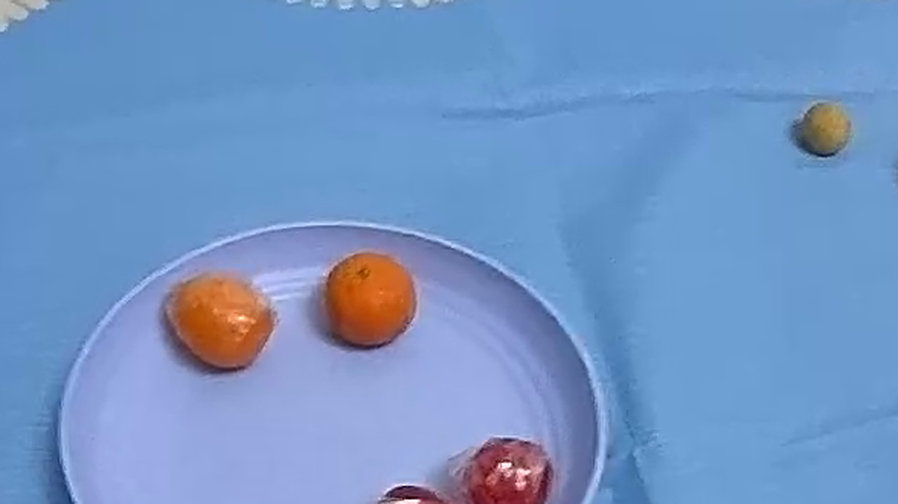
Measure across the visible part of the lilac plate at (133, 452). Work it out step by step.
Actual span ≈ 20.0 cm
Edges: (59, 451), (599, 401)
Span in pixels = √((599 − 59)² + (451 − 401)²) = 542 px
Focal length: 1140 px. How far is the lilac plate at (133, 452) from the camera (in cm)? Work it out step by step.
Distance from the camera = focal length × actual span ÷ span in pixels = 1140 × 20.0 ÷ 542 = 42.1 cm
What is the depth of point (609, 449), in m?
0.42
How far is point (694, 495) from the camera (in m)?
0.41
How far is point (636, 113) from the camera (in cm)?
57.5
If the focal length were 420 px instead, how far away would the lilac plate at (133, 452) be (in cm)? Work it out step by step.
Distance from the camera = focal length × actual span ÷ span in pixels = 420 × 20.0 ÷ 542 = 15.5 cm
